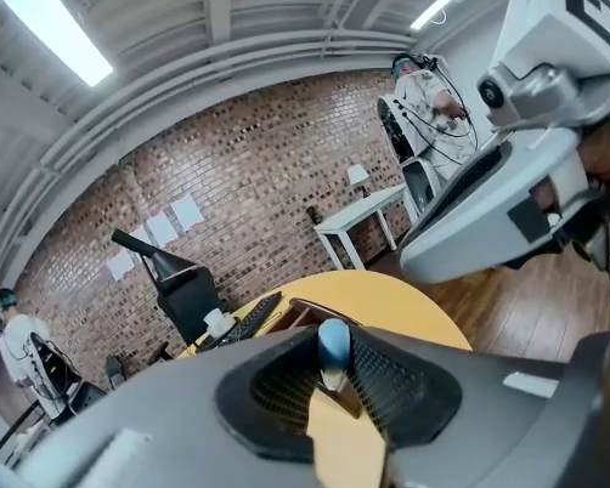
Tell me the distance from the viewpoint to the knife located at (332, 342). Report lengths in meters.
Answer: 0.098m.
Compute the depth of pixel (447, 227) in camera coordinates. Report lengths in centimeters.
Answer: The camera is 6.5cm from pixel (447, 227).
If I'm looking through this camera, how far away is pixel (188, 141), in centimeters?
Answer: It's 155.6cm away.
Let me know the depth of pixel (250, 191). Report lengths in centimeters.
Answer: That's 174.1cm.
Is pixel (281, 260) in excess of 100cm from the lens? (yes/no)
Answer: Yes
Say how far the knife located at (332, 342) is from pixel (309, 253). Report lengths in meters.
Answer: Somewhere around 1.826m.
